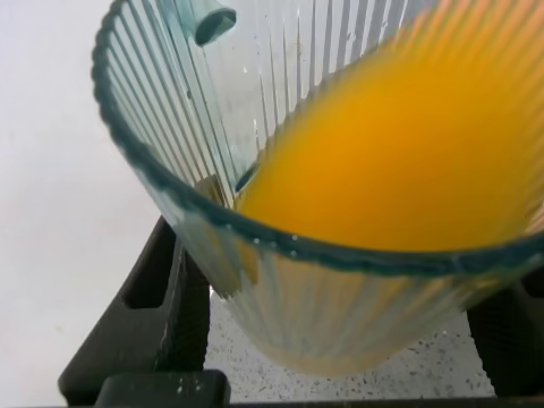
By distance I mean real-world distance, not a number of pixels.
Operator: How far from the spot at pixel (x=249, y=22) is the spot at pixel (x=2, y=272)?
Robot: 0.259 meters.
Operator: How far from the spot at pixel (x=146, y=58) is the spot at pixel (x=281, y=113)?
Robot: 0.059 meters.
Operator: How far from the spot at pixel (x=487, y=325) is the spot at pixel (x=190, y=112)?
Robot: 0.092 meters.
Operator: Would you say the spot at pixel (x=249, y=22) lies more than 0.06 meters from where the camera is? True or false?
Robot: True.
Operator: what depth is the spot at pixel (x=190, y=112) at
Robot: 0.102 meters.
Operator: how far away is the spot at pixel (x=281, y=113) from the camera in this shot
Robot: 0.131 meters.
Operator: Compared to the spot at pixel (x=487, y=325), how much farther from the lens is the spot at pixel (x=2, y=272)?
Robot: 0.183 meters.
Operator: From where this photo was taken, how far away is the spot at pixel (x=184, y=325)?
Robot: 0.079 meters.
